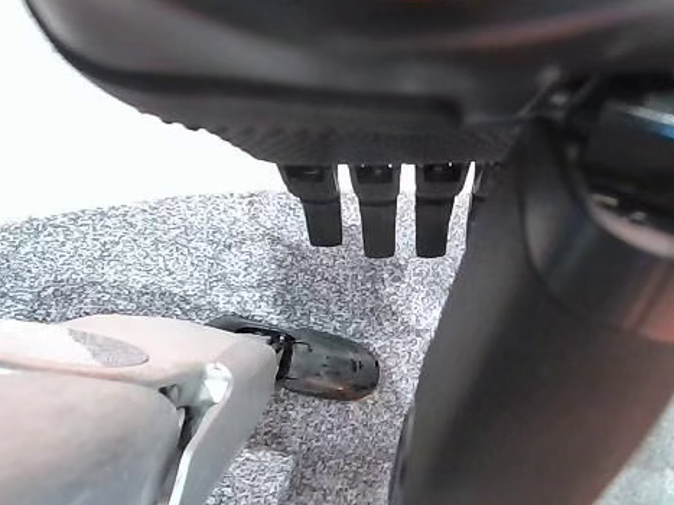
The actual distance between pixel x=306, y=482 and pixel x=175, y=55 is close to 18.0 inches.
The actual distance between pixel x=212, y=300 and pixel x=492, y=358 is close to 17.0 inches.
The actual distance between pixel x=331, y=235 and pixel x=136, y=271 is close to 13.7 inches.
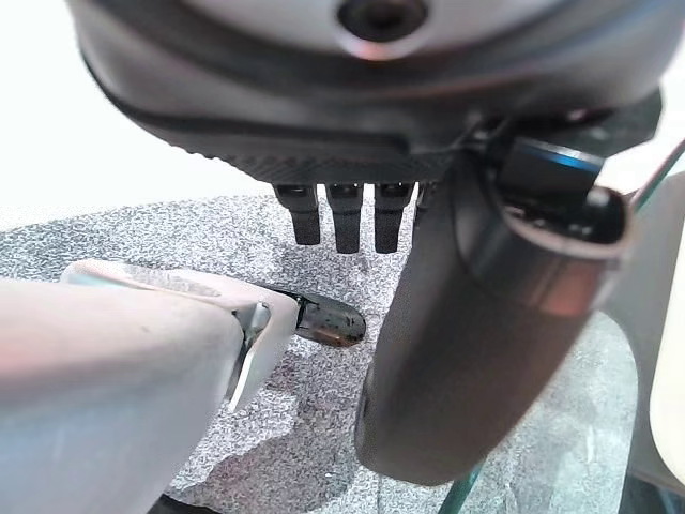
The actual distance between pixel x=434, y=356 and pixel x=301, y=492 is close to 18.6 inches.
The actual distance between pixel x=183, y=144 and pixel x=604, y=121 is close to 2.9 inches.
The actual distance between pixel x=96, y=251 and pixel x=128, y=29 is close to 19.6 inches.
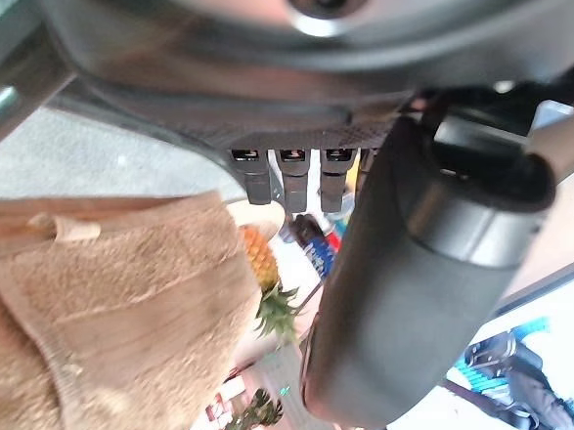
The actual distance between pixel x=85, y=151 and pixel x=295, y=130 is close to 13.5 inches.
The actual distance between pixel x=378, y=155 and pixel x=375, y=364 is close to 1.9 inches.
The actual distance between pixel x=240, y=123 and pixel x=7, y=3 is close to 9.9 inches.
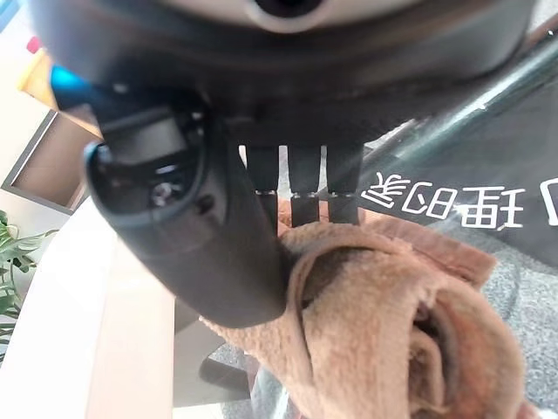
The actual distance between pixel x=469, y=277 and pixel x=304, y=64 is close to 4.6 inches.
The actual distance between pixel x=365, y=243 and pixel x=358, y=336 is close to 1.0 inches.
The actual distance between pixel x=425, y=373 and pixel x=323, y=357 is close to 1.0 inches.
